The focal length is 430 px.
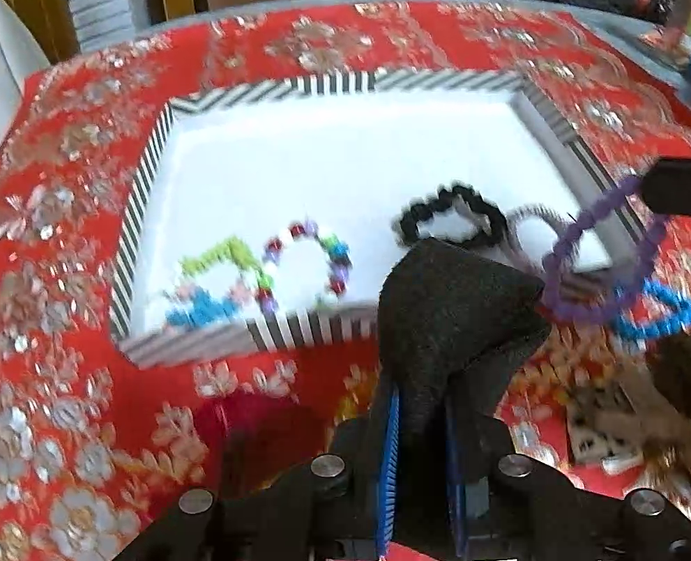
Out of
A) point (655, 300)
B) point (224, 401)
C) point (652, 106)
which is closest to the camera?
point (224, 401)

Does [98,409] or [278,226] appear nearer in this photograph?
[98,409]

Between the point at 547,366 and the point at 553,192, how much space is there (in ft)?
0.496

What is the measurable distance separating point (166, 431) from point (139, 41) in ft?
1.755

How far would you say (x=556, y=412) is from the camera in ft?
0.677

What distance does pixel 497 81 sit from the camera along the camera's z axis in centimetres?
35.2

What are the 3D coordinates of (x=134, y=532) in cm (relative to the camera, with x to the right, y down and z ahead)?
(-11.7, 12.9, 17.7)

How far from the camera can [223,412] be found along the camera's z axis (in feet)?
0.660

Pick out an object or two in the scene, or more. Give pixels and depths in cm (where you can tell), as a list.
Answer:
- black scrunchie [448,217]: 28.7 cm
- purple bracelet [598,258]
- multicolour bead bracelet [312,258]
- blue bracelet [661,311]

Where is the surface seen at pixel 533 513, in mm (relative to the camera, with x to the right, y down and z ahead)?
(31, 42, 62)

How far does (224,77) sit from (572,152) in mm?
362

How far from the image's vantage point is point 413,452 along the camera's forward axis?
0.359ft

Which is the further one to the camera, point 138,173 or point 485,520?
point 138,173

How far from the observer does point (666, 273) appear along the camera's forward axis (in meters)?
0.255

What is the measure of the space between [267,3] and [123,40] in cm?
23.0

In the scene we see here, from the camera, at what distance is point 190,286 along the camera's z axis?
0.259 m

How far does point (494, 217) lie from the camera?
0.887ft

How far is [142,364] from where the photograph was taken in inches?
8.90
